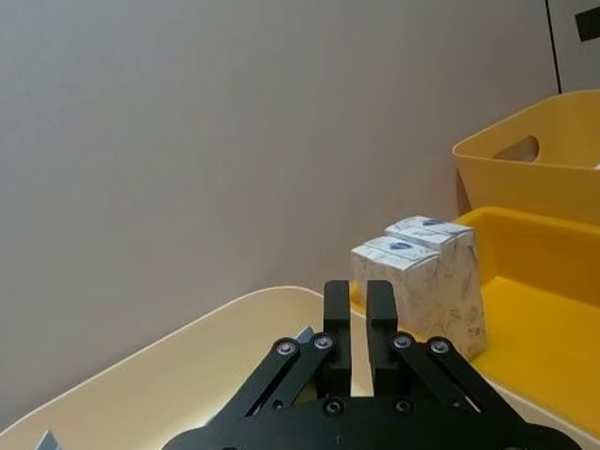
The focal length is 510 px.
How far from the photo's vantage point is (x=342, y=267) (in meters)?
0.459

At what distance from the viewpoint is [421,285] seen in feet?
1.084

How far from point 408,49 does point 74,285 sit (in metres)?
0.333

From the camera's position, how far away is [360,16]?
421mm

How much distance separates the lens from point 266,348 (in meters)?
0.422

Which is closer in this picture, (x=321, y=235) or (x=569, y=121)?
(x=321, y=235)

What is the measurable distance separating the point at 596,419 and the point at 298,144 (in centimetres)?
28.3

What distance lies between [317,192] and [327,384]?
0.292 m

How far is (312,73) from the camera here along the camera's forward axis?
1.350 feet

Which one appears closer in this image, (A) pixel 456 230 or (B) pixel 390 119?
(A) pixel 456 230

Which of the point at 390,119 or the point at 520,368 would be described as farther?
the point at 390,119

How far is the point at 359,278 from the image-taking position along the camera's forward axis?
1.222 feet

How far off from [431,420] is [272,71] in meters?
0.328

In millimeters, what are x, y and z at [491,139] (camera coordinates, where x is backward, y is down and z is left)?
(-510, -88, -198)

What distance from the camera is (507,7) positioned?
494 mm

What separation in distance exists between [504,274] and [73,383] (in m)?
0.359

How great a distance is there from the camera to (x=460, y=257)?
349 mm

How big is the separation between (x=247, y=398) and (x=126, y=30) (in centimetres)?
28.9

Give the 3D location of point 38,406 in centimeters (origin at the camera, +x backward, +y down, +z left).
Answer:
(-36.6, 12.3, 17.7)

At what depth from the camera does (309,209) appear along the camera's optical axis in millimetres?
434

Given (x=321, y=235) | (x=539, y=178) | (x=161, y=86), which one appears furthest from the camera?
(x=321, y=235)

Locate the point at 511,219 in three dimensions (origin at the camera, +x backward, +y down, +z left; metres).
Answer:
(-0.421, -0.004, -0.179)

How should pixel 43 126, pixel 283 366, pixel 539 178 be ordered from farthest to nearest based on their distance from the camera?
pixel 539 178, pixel 43 126, pixel 283 366
